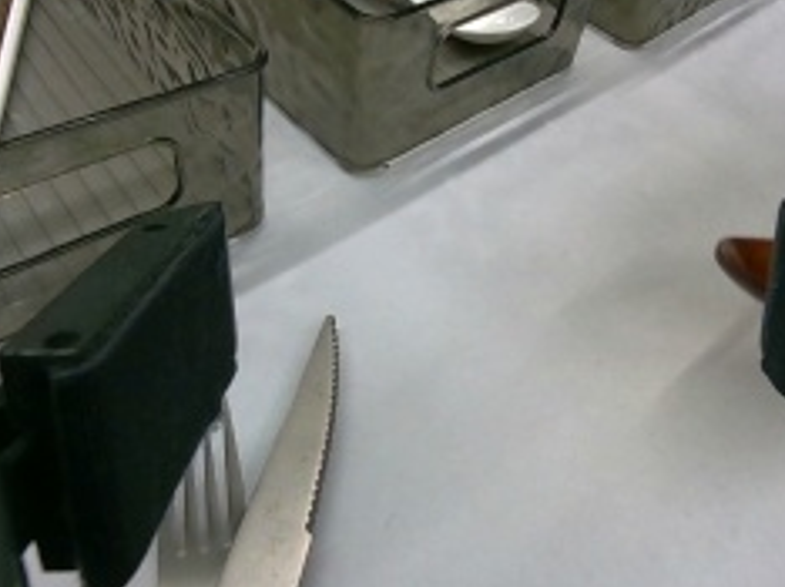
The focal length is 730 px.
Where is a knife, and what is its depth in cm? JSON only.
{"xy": [266, 558], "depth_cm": 19.5}
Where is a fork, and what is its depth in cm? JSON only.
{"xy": [202, 518], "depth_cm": 19.8}
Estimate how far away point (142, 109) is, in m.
0.205
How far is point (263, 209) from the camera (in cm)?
27.3
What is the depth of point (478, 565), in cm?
20.4
